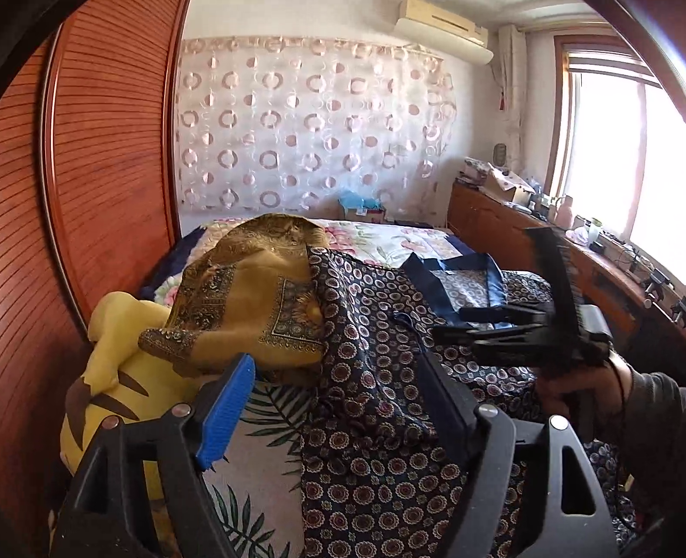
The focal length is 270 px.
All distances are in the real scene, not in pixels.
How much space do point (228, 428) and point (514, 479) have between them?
23.2 centimetres

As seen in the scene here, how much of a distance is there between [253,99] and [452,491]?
2.134m

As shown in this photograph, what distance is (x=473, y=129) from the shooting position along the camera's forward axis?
6.195 ft

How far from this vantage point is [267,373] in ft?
0.703

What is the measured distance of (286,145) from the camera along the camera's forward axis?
1.770m

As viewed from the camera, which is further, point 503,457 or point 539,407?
point 539,407

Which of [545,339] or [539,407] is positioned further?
[539,407]

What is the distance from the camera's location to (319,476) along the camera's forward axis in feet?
0.496

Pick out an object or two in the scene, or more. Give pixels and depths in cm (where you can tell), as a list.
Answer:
- mustard garment [253,293]: 26.9 cm
- bed [371,234]: 136.2 cm
- leaf-print sheet [263,432]: 18.5 cm
- yellow plush toy [110,389]

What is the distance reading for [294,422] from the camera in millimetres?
198

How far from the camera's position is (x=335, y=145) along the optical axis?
183.9 cm

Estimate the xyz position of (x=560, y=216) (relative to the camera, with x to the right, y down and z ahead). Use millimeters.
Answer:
(1427, -423, 1302)

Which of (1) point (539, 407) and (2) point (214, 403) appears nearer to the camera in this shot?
(2) point (214, 403)

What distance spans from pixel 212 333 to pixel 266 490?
5.39 inches

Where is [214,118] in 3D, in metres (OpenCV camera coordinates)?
(-0.914, -1.177, 1.547)

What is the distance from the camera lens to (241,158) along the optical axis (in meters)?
1.750

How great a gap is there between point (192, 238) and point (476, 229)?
6.267ft

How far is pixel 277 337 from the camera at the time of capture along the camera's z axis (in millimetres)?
215
